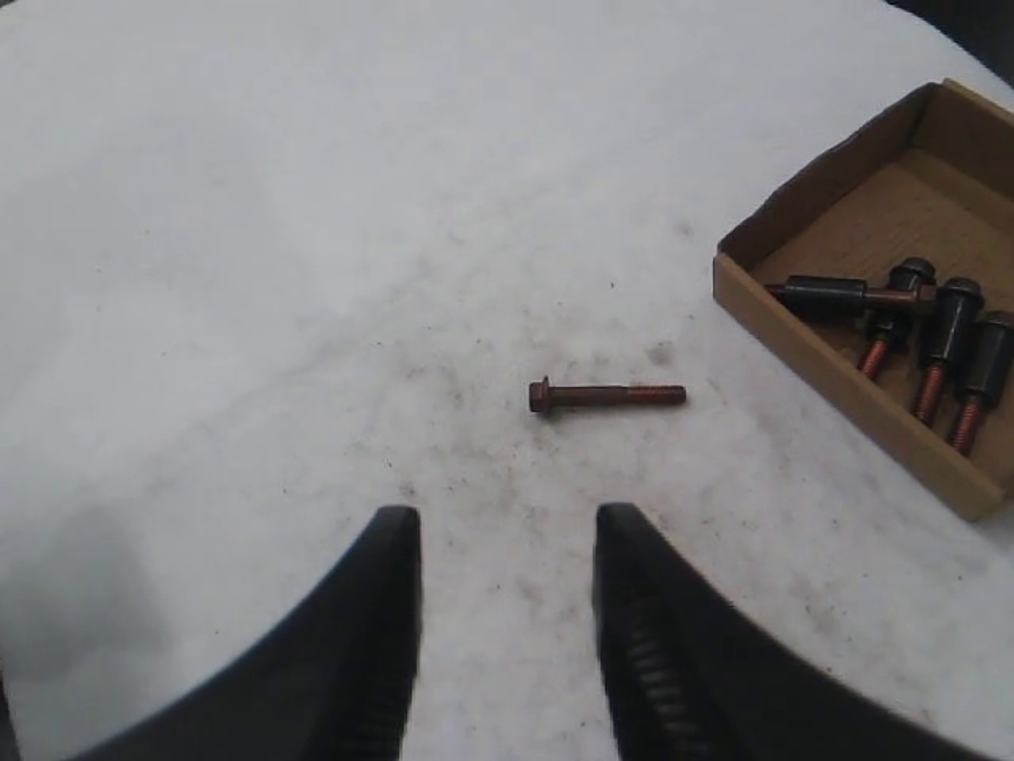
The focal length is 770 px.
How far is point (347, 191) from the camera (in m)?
0.462
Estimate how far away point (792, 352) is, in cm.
35.3
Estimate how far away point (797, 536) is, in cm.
33.3
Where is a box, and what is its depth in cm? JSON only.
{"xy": [824, 363], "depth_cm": 33.3}
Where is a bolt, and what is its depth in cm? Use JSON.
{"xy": [607, 395], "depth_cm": 36.6}
